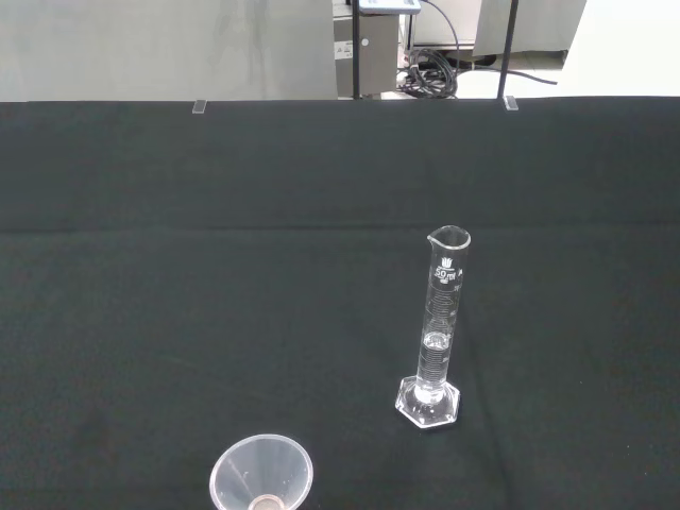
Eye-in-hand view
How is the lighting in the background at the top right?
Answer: Very bright and washed out.
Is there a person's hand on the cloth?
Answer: No, there is no hand in view.
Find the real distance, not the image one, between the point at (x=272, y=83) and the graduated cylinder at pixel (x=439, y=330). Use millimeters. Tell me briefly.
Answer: Around 1800 millimeters.
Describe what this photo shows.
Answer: A clear measuring cylinder with some liquid in it stands on a surface covered with black cloth, and a translucent cup-like container is partly visible at the bottom edge. Behind the cloth there are grey panels, a coil of dark cable and some equipment.
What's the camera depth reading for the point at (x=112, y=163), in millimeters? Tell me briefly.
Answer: It's roughly 910 millimeters from the lens.
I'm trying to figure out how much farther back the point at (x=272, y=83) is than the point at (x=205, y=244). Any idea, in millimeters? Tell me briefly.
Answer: Estimated 1406 millimeters.
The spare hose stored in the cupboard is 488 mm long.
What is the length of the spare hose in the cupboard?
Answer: The spare hose is 488 mm long.
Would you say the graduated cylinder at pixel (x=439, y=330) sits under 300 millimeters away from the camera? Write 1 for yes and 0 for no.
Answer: 0
